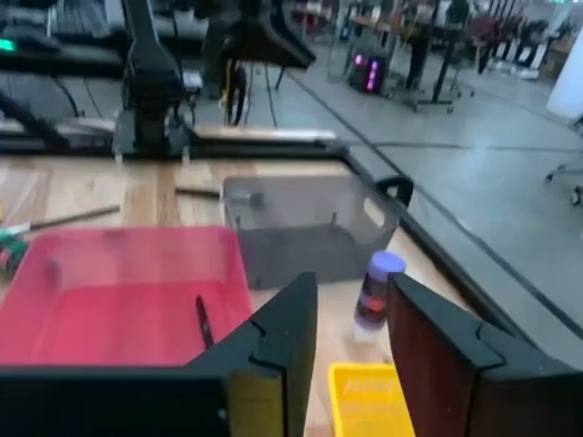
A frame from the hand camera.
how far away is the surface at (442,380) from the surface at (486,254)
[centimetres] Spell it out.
two hundred forty-two centimetres
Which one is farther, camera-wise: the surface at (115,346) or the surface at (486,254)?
the surface at (486,254)
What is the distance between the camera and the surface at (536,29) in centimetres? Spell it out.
five hundred fifty-one centimetres
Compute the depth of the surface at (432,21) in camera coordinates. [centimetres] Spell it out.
four hundred forty-four centimetres
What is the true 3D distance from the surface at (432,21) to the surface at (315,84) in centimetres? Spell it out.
one hundred fifty-six centimetres
